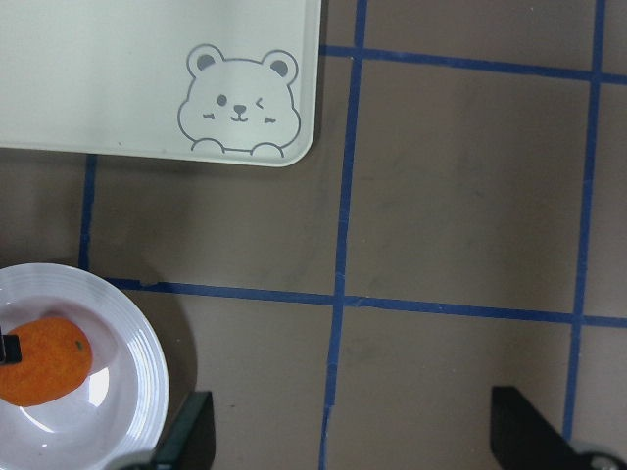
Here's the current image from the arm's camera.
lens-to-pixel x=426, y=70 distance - 43.9 cm
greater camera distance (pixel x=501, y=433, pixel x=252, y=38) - Pixel x=252, y=38
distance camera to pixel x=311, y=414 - 44.3 cm
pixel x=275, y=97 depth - 43.3 cm
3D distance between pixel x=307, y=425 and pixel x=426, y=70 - 36.2 cm
